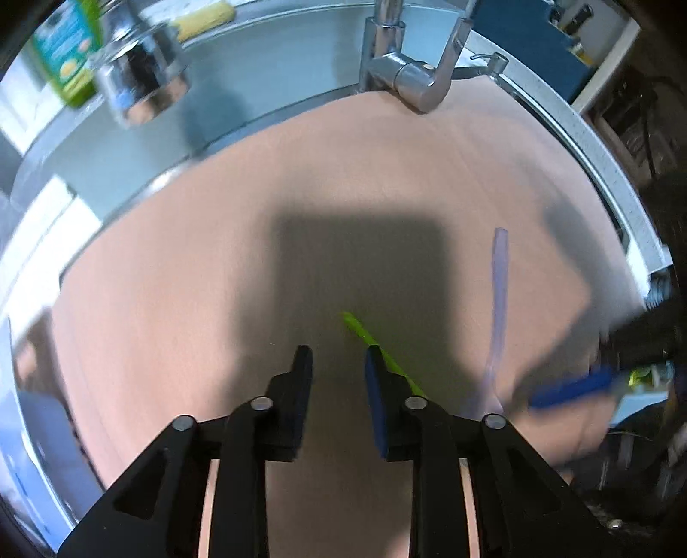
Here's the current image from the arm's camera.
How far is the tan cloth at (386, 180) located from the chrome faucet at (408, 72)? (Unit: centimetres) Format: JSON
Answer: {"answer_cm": 10.5}
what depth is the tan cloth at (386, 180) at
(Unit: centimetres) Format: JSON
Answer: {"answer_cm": 17.5}
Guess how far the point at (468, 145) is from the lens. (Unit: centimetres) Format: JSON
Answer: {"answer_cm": 18.8}
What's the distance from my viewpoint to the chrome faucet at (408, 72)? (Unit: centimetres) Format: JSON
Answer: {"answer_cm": 15.8}
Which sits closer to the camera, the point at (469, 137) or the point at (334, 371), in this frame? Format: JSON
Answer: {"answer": "point at (334, 371)"}
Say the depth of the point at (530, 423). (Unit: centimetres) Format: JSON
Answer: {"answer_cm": 14.3}
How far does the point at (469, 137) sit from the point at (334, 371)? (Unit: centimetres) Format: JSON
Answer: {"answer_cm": 22.6}
